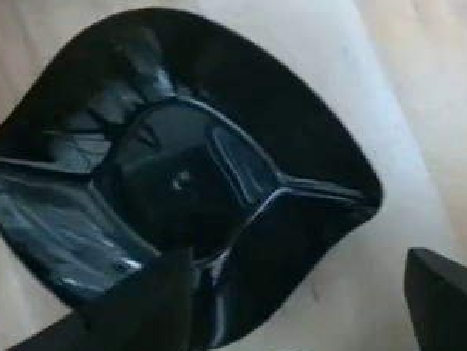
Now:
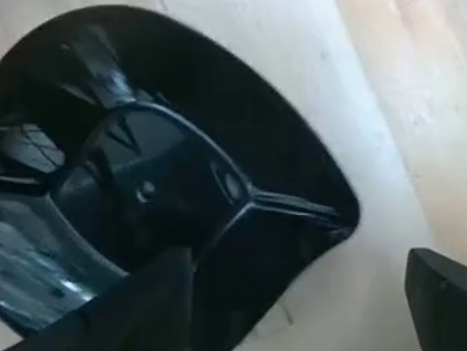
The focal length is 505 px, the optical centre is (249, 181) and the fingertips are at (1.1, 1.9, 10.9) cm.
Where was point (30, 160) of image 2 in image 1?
[78, 150]
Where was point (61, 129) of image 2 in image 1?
[108, 121]
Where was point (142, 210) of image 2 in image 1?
[178, 196]
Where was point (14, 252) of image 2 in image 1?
[80, 234]
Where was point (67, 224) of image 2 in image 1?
[109, 210]
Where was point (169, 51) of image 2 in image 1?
[209, 51]
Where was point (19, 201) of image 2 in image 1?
[66, 189]
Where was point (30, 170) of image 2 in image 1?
[77, 160]
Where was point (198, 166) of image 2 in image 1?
[231, 156]
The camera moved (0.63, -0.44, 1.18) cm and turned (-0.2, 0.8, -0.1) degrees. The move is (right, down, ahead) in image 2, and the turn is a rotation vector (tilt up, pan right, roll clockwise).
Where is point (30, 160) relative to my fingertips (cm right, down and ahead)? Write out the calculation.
Same point in image 1: (78, 150)
Lens distortion: small
With the camera's turn undone = (78, 150) rotated by (0.2, -0.8, 0.1) degrees = (70, 148)
Shift in x = 70 - 30 = 40 px
Pixels from centre = 70 - 249 = -179 px
Depth = (focal length · move right - pixels from centre · move ahead) / shift = (505 · 0.63 - (-179) · 1.18) / 40 = (318.15 - (-211.22)) / 40 = 529.37 / 40 = 13.2 cm
Right of the camera = (x - centre x) · depth / focal length = (30 - 249) · 13.2 / 505 = -5.7 cm
Down from the camera = (y - centre y) · depth / focal length = (160 - 181) · 13.2 / 505 = -0.5 cm
Offset = (right, down, depth) - fingertips = (-5.7, -0.5, 13.2) - (1.1, 1.9, 10.9) = (-6.8, -2.4, 2.3) cm
If I closed now, would that point be between the fingertips? no
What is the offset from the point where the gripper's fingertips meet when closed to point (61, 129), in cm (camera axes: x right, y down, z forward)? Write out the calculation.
Same point in image 1: (108, 121)
Lens distortion: small
With the camera's turn undone = (108, 121) rotated by (0.2, -0.8, 0.1) degrees = (100, 119)
Shift in x = 100 - 61 = 39 px
Pixels from centre = 100 - 249 = -149 px
Depth = (focal length · move right - pixels from centre · move ahead) / shift = (505 · 0.63 - (-149) · 1.18) / 39 = (318.15 - (-175.82)) / 39 = 493.97 / 39 = 12.7 cm
Right of the camera = (x - centre x) · depth / focal length = (61 - 249) · 12.7 / 505 = -4.7 cm
Down from the camera = (y - centre y) · depth / focal length = (129 - 181) · 12.7 / 505 = -1.3 cm
Offset = (right, down, depth) - fingertips = (-4.7, -1.3, 12.7) - (1.1, 1.9, 10.9) = (-5.8, -3.2, 1.8) cm
If I closed now, would that point be between the fingertips? no
